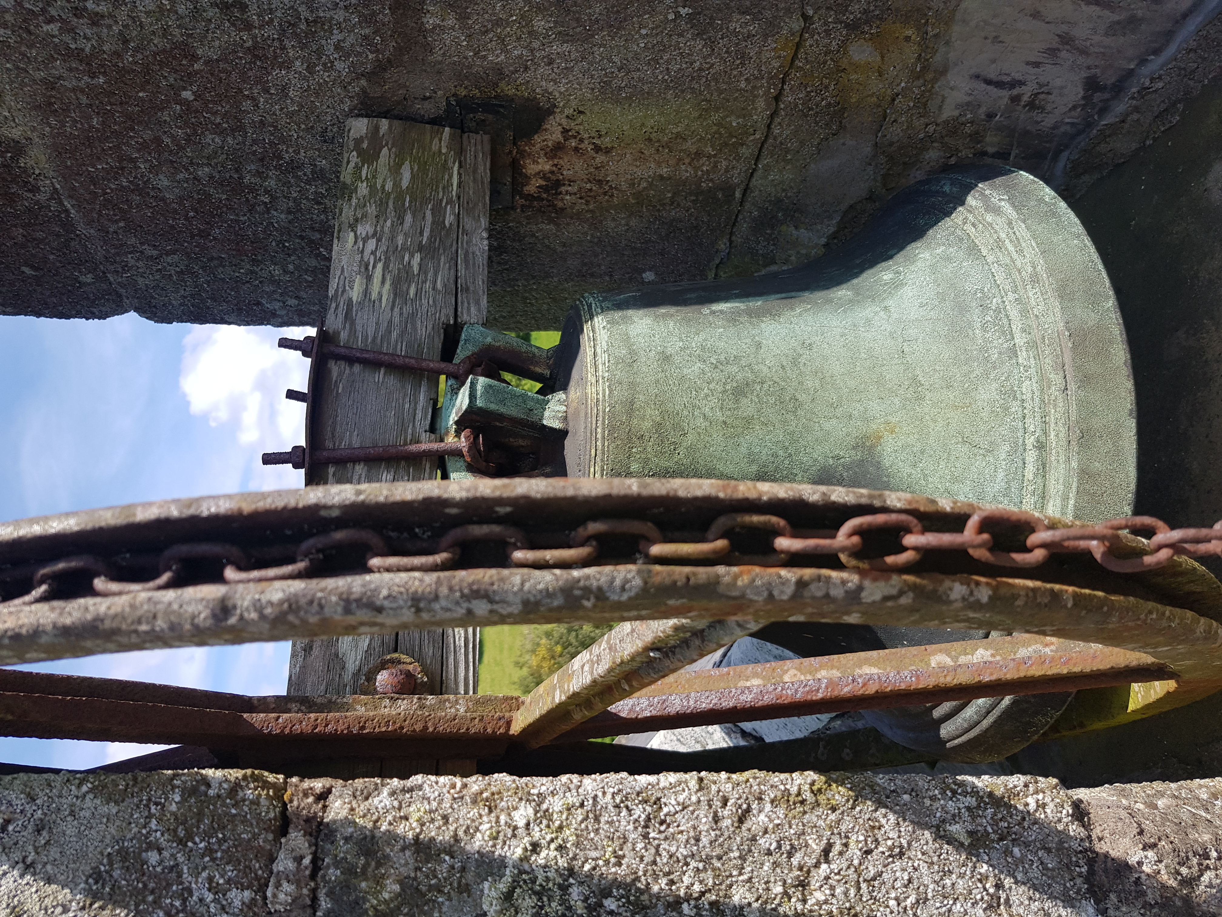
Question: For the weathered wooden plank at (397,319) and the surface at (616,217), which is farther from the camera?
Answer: surface at (616,217)

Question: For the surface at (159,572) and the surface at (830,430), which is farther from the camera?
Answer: surface at (830,430)

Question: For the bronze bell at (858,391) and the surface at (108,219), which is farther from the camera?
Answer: surface at (108,219)

